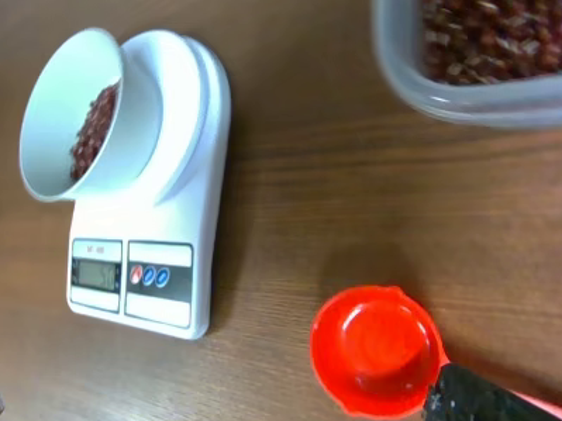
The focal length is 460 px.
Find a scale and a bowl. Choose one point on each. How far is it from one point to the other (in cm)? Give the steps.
Scale: pixel (142, 230), depth ≈ 33.1 cm
Bowl: pixel (89, 66), depth ≈ 34.3 cm
Gap in the image plane ≈ 12.9 cm
Depth gap = 34.3 − 33.1 = 1.2 cm
Straight-line distance = √(gap in the image plane² + depth gap²) = √(12.9² + 1.2²) = 13.0 cm
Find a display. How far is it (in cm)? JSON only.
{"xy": [96, 272], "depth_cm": 36.4}
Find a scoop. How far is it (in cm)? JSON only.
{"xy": [378, 349], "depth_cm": 22.0}
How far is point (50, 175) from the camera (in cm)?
34.0
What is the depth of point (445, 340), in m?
0.213
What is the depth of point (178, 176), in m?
0.307
